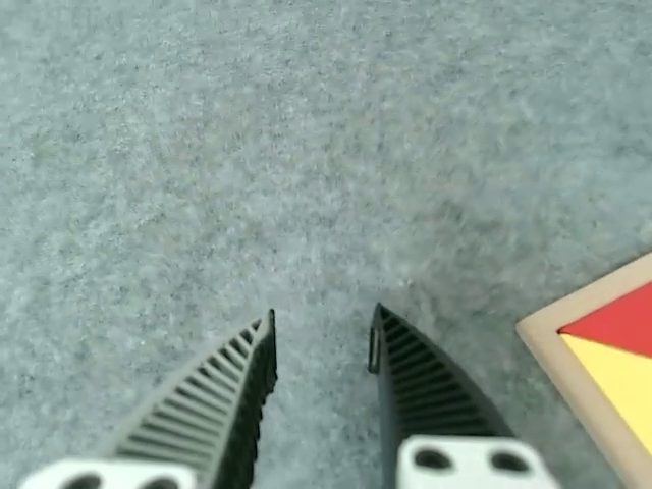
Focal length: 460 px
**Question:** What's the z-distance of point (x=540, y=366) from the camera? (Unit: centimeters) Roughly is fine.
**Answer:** Roughly 18 cm.

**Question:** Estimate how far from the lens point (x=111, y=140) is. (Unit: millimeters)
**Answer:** Roughly 226 mm.

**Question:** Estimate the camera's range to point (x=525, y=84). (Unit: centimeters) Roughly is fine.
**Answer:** Roughly 22 cm.

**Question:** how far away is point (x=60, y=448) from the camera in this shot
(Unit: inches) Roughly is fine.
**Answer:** Roughly 7 in.

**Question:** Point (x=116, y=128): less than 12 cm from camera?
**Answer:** No.

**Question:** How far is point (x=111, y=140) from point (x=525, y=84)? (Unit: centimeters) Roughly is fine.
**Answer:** Roughly 20 cm.

